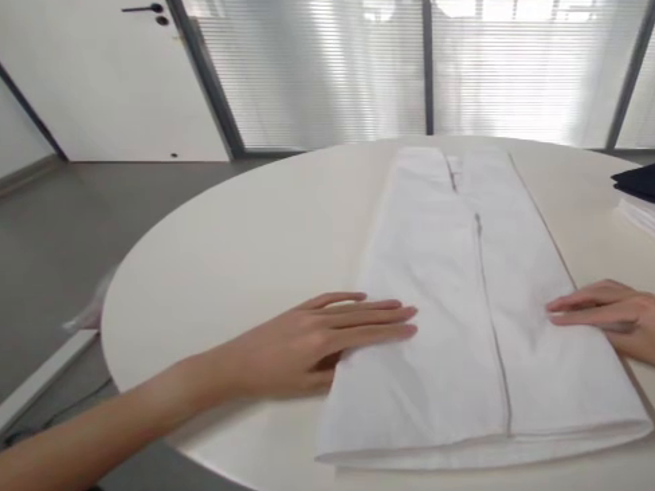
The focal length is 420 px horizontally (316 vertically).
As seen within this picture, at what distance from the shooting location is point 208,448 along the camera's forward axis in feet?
1.19

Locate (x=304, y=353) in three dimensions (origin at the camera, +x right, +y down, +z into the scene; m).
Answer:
(-0.013, 0.110, 0.370)

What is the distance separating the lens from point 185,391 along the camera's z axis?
1.233 feet

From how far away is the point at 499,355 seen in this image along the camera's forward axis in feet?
1.15

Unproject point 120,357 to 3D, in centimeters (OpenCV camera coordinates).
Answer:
(-17.3, 12.8, 47.6)

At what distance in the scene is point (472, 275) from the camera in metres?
0.44

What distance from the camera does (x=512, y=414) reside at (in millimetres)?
302

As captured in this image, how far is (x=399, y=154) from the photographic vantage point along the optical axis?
0.74 meters

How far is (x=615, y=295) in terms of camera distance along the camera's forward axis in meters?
0.35

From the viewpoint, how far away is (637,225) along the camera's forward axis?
47.0 centimetres

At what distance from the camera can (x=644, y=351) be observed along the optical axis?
305 millimetres
